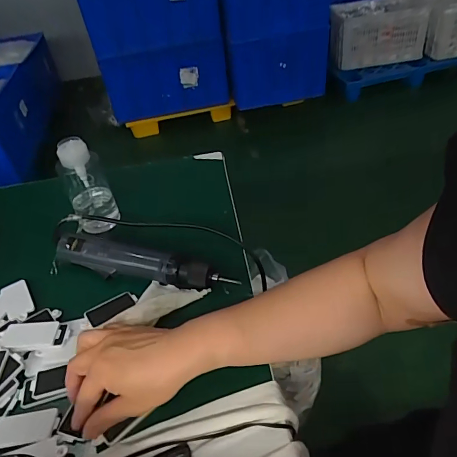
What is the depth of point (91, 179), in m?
0.561
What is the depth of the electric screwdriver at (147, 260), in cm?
51.3
